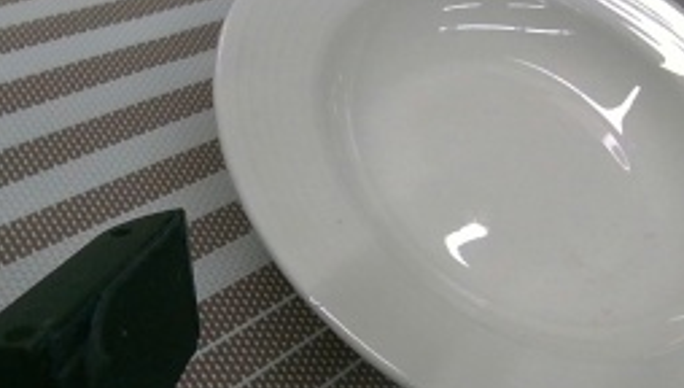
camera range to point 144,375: 78 mm
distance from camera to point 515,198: 197 mm
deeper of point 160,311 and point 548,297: point 548,297
